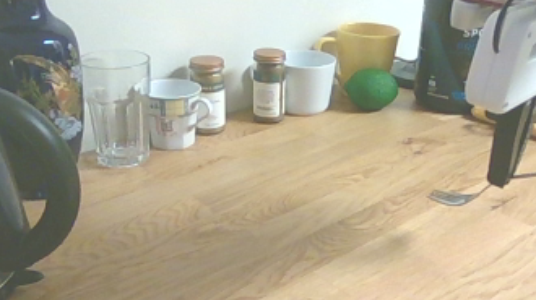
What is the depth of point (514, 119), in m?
0.572
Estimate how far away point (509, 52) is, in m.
0.479
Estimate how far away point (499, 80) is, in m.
0.487
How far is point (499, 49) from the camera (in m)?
0.483
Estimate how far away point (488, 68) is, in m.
0.491
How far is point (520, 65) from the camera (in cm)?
49.1
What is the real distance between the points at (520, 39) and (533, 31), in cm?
1.9
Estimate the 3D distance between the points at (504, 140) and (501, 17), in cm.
15.3
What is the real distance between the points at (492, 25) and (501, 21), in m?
0.014
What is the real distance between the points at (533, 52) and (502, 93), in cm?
5.3
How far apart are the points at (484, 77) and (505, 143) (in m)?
0.117
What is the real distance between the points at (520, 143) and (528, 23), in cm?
14.8
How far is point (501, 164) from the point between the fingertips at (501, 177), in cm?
2.1
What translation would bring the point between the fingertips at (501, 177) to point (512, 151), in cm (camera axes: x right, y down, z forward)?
0.2, -2.5, -3.0
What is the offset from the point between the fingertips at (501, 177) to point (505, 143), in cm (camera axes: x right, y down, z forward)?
-0.4, -3.3, -2.9
